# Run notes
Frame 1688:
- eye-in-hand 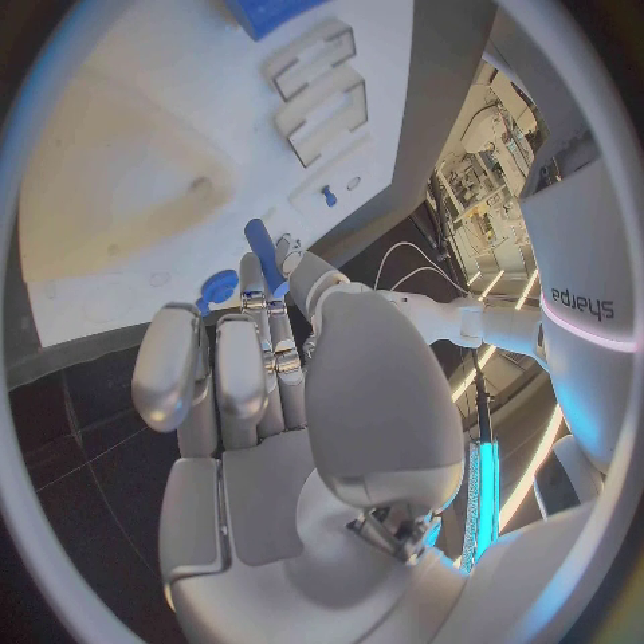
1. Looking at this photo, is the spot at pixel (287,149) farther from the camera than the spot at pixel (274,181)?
No
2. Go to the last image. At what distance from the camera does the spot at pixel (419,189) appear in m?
0.425 m
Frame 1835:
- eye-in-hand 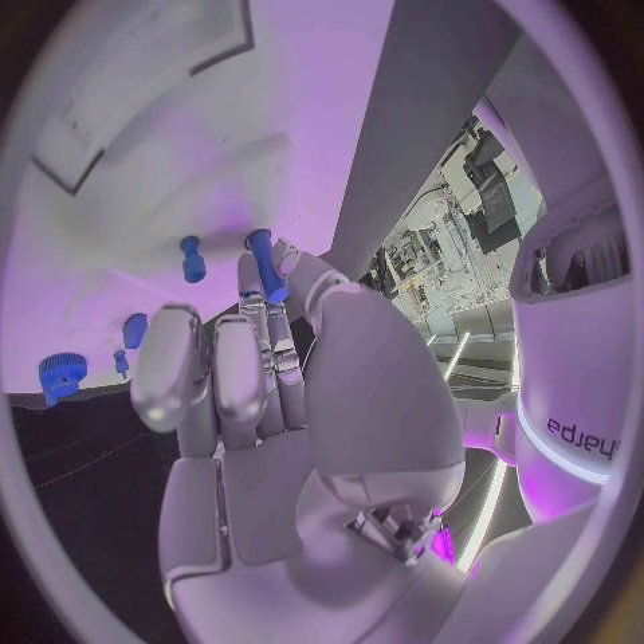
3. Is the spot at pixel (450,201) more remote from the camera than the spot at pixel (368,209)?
Yes
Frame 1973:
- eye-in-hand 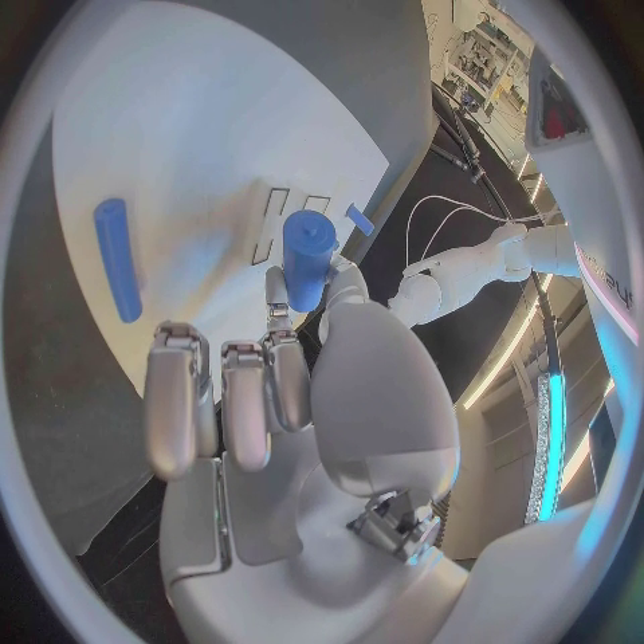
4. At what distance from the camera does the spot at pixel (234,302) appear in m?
0.177 m
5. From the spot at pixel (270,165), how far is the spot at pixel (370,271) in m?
0.725 m
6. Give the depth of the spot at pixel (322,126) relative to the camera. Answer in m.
0.117 m
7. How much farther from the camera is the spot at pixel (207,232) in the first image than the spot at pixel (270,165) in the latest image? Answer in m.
0.053 m
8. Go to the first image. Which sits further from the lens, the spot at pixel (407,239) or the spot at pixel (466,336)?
The spot at pixel (407,239)
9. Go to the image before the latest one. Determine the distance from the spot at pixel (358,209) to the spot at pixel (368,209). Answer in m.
0.021 m
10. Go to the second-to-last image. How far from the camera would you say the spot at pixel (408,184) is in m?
0.194 m
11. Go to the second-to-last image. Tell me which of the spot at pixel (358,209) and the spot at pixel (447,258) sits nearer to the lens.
The spot at pixel (358,209)
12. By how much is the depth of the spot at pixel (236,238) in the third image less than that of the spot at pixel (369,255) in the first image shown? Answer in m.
0.587 m
